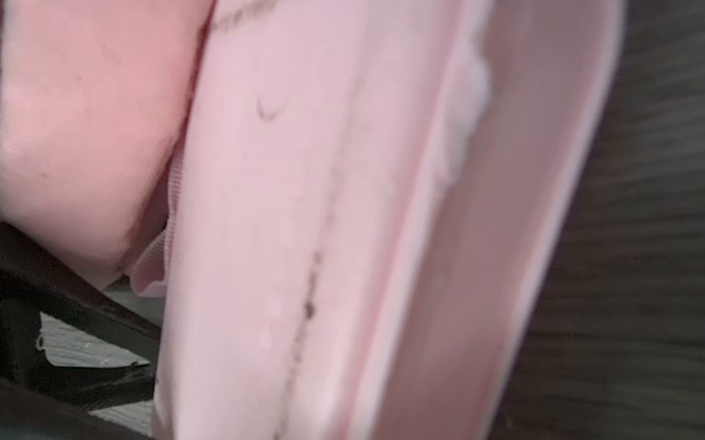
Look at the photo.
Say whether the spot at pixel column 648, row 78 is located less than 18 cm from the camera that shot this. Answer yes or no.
yes
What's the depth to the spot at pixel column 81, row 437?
around 8.2 cm
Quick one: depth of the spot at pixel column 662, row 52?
around 7.9 cm
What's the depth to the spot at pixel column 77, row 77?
around 9.3 cm
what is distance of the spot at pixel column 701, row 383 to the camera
around 7.5 cm
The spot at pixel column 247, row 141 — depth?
around 7.6 cm
